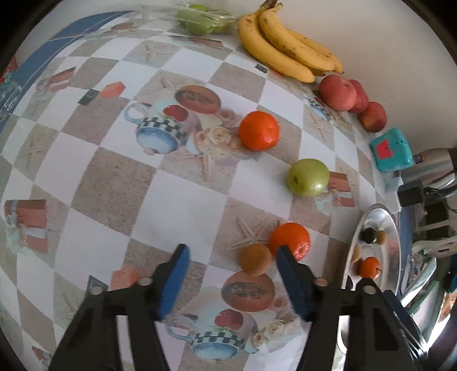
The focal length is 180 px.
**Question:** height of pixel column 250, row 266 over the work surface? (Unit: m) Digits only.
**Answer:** 0.018

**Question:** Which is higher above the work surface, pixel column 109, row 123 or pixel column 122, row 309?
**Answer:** pixel column 122, row 309

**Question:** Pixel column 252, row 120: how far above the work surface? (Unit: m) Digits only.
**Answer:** 0.029

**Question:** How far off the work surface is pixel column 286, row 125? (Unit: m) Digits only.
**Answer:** 0.000

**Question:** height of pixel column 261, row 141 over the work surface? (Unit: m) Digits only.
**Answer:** 0.023

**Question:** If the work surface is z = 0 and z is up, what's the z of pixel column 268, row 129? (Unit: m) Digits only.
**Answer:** 0.030

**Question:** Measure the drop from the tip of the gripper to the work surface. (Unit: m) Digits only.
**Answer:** 0.016

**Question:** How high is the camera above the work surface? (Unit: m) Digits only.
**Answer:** 0.144

